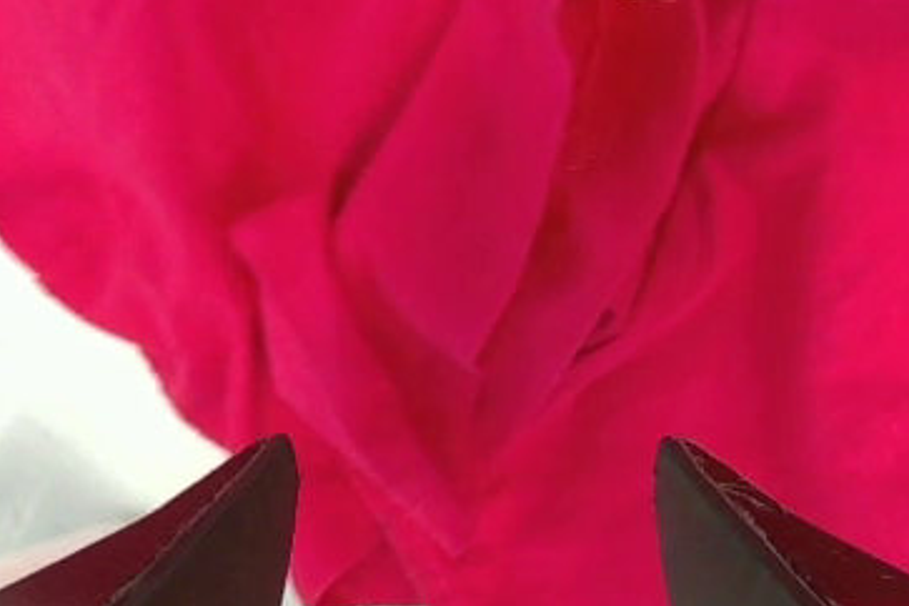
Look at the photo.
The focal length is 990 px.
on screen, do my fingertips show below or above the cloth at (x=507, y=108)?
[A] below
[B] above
A

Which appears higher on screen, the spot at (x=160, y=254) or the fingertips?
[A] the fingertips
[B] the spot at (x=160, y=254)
B

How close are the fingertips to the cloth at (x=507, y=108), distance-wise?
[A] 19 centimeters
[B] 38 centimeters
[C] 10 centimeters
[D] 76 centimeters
C

